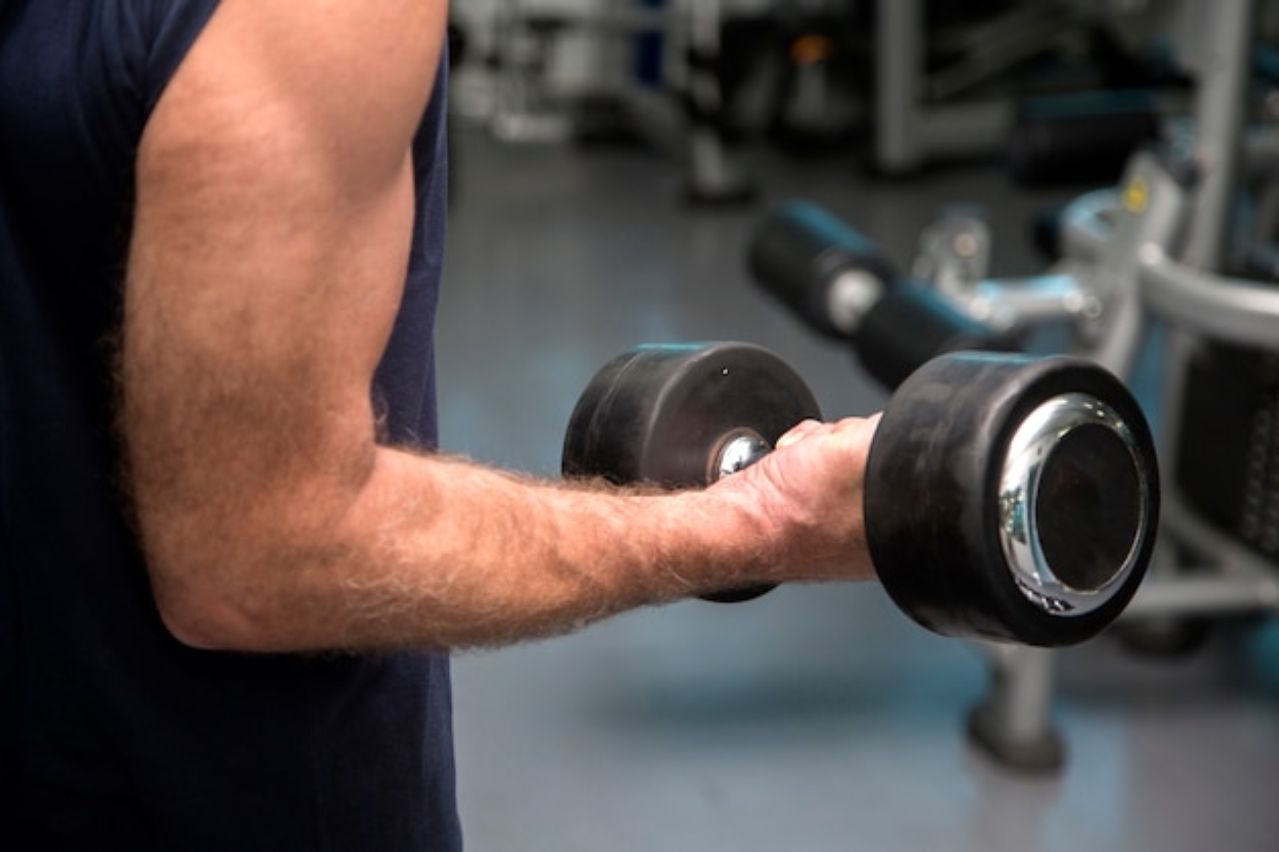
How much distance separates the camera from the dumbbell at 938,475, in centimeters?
I'd say 131.8 centimeters.

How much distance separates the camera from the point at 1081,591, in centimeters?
I'd say 133.6 centimeters.

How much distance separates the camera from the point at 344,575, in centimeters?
I'd say 128.6 centimeters.

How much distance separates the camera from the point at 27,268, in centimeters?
I'd say 131.2 centimeters.

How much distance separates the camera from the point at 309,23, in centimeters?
I'd say 118.8 centimeters.

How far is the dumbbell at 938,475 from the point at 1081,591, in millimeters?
About 88 millimeters, straight-line.

